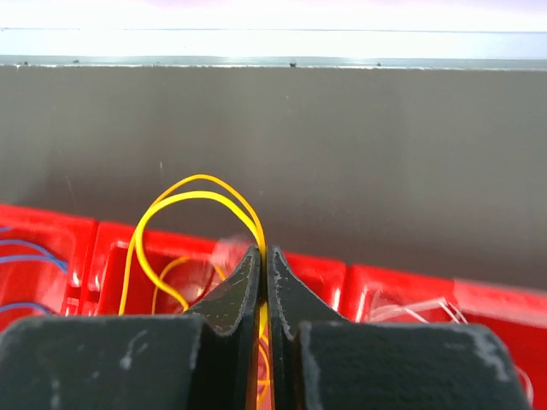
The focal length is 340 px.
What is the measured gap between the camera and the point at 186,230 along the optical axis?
23.4 cm

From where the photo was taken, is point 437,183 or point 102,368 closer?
point 102,368

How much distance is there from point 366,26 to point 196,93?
5.17 inches

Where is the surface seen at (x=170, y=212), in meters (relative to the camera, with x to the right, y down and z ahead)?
(-0.072, 0.003, 0.235)

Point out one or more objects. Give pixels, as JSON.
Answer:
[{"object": "yellow cable", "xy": [185, 196]}]

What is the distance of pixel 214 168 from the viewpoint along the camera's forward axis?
0.773ft

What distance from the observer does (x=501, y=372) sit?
0.101ft

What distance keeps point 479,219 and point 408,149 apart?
0.228ft

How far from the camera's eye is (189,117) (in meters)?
0.238

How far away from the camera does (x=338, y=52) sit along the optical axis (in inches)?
9.49

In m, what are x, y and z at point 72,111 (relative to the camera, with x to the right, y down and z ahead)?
(-0.145, -0.070, 0.239)

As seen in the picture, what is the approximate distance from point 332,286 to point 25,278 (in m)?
0.214

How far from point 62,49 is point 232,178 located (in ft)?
0.531

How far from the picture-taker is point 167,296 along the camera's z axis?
0.712 ft

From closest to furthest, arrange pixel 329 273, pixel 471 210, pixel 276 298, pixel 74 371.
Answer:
pixel 74 371
pixel 276 298
pixel 329 273
pixel 471 210

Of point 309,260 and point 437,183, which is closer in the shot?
point 309,260

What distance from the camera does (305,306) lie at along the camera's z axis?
0.273 ft

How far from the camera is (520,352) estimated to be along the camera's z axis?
0.612 feet
